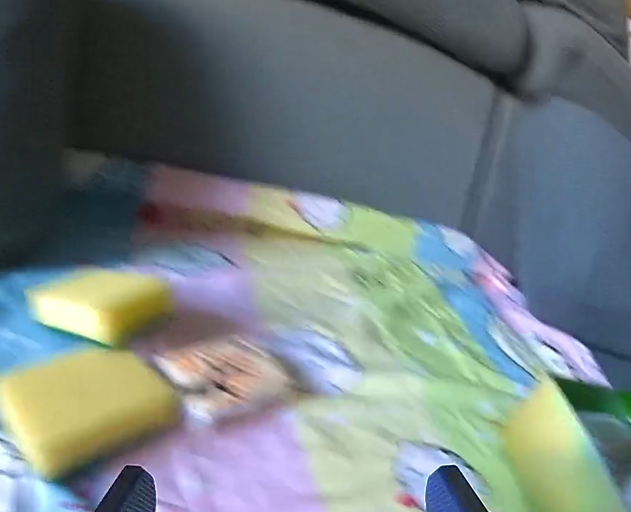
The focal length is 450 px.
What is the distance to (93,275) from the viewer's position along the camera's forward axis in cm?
29.6

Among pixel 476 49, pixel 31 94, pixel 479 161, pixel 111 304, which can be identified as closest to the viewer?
pixel 111 304

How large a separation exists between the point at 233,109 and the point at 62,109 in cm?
20.7

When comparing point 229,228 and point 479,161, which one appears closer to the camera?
point 229,228

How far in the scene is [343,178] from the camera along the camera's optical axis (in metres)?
0.582

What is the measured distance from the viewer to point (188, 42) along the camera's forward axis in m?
0.467

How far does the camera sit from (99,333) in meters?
0.236

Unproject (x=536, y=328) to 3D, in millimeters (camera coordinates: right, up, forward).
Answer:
(312, -88, 568)

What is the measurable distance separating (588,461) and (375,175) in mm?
451

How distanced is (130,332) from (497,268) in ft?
2.001

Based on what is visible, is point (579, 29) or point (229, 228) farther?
point (579, 29)

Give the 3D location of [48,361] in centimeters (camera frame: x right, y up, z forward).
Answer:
(-15.0, -5.3, 21.2)

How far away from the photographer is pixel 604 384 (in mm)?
489

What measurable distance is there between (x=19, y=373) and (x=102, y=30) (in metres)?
0.406

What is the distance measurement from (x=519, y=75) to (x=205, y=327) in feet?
2.009

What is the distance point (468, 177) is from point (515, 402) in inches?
15.36

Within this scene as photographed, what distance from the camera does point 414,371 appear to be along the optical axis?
0.362m

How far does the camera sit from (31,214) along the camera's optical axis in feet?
1.051

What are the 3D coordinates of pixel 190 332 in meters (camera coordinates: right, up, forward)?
(-0.093, -0.056, 0.321)

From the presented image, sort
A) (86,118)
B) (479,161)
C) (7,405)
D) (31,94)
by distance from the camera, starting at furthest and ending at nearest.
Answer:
(479,161) > (86,118) > (31,94) > (7,405)

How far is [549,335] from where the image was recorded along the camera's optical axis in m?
0.553

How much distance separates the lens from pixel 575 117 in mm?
550

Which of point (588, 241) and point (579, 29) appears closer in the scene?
point (588, 241)
